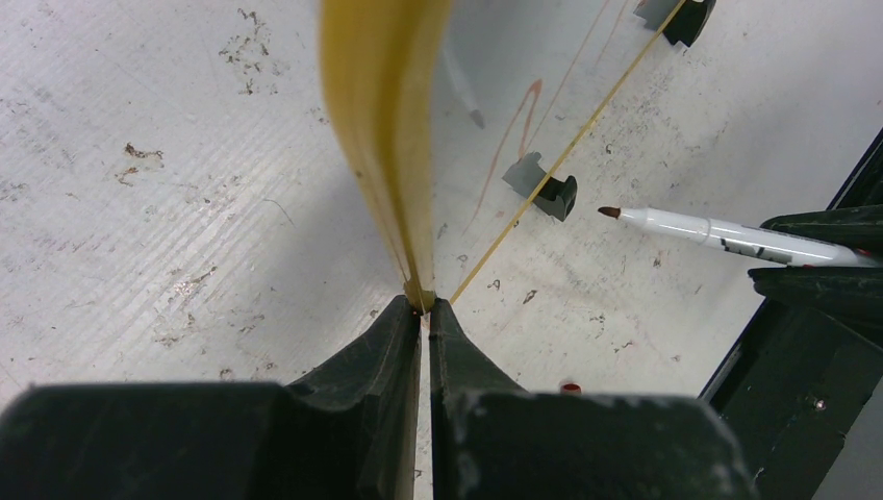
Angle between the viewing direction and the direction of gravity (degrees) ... 20 deg
